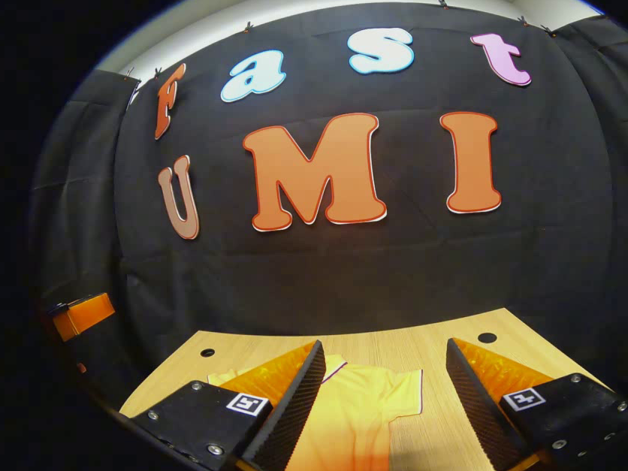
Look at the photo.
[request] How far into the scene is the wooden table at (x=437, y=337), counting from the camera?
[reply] 0.525 m
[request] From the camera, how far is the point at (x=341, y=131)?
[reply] 0.533 m
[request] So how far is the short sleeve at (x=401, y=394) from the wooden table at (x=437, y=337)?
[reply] 0.237 m
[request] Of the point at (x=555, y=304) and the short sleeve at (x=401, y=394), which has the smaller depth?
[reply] The short sleeve at (x=401, y=394)
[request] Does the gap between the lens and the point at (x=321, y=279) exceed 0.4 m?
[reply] Yes
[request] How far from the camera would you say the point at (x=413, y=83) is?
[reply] 0.462 m
